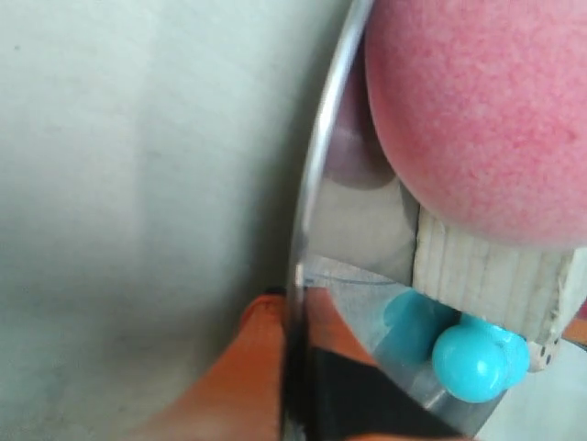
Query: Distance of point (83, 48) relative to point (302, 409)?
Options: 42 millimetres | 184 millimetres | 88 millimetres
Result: 88 millimetres
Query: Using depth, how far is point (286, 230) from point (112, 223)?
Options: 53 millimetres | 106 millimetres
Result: 53 millimetres
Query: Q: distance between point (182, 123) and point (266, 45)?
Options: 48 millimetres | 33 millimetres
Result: 33 millimetres
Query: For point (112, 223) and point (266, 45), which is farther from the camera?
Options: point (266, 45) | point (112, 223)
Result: point (266, 45)
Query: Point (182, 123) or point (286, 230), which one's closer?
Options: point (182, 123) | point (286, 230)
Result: point (182, 123)
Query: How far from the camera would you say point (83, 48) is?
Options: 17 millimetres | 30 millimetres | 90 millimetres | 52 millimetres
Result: 90 millimetres
